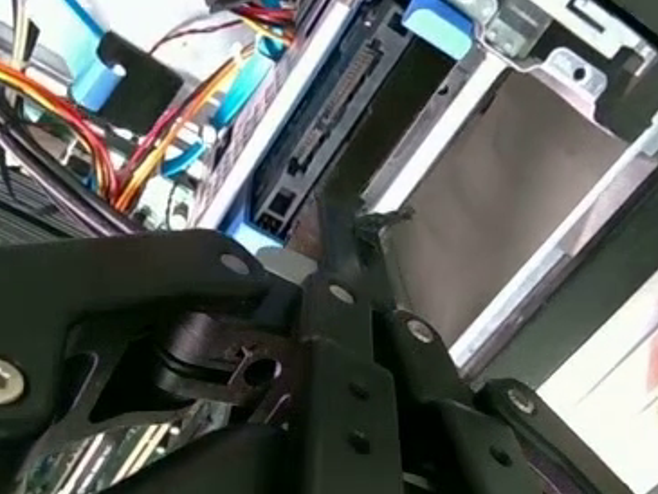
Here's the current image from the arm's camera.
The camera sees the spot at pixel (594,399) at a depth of 43.8 centimeters.
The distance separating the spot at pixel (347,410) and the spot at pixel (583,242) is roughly 12.3 centimeters.
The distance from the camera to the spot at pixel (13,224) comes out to 33.5 centimeters.
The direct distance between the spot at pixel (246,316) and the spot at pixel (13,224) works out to 26.3 centimeters.
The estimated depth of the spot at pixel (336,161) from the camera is 19.3 centimeters.
